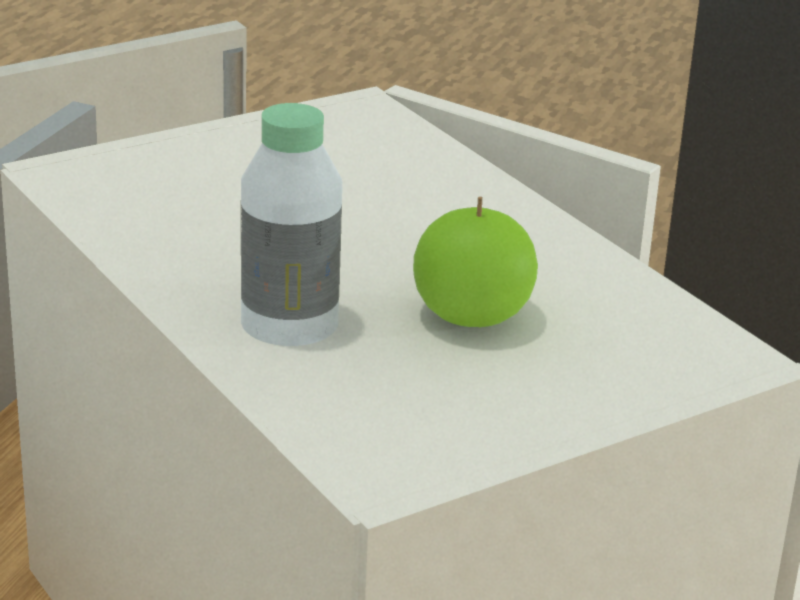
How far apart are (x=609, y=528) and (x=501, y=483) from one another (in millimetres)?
84

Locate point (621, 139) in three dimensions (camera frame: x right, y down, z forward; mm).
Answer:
(505, -366, 4109)

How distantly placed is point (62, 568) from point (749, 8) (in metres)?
1.90

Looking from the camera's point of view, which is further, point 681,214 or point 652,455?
point 681,214

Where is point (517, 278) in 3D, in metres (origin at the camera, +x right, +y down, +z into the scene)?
(0.058, -0.011, 0.895)

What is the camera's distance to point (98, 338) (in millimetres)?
987

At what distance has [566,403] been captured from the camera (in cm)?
86.4

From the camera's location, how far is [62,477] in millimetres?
1099

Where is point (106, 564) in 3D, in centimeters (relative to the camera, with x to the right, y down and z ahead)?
(-17.4, 15.7, 106.7)

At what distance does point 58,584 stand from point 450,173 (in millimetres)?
368

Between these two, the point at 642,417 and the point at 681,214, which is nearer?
the point at 642,417

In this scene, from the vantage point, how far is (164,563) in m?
0.98

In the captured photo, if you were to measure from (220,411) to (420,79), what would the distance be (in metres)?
3.56

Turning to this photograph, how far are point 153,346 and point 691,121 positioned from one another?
6.846 feet

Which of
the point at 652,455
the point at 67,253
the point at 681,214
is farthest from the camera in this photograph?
the point at 681,214

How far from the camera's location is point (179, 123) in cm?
229.2

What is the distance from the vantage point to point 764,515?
0.93m

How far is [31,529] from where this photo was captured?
1.18 m

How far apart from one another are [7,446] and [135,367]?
0.42 m

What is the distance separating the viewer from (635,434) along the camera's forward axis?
2.763ft

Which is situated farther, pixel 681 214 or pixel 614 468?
pixel 681 214

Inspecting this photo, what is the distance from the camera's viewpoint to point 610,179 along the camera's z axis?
1.11m

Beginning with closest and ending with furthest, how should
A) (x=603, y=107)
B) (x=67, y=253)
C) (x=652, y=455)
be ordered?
(x=652, y=455) → (x=67, y=253) → (x=603, y=107)
